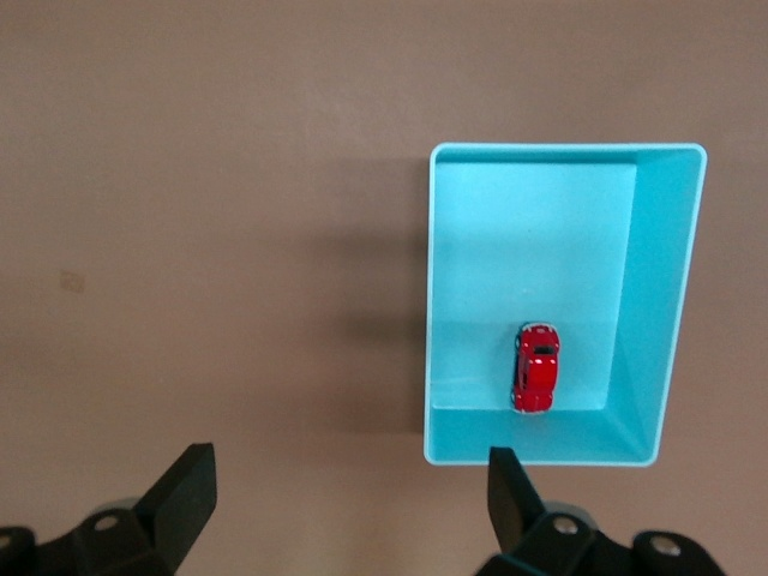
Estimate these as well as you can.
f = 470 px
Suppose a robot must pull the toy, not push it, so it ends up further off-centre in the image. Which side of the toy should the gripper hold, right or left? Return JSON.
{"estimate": "right"}

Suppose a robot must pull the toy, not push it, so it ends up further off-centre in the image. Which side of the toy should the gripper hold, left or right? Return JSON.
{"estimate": "right"}

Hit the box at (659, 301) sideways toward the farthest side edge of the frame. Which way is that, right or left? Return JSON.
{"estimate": "left"}

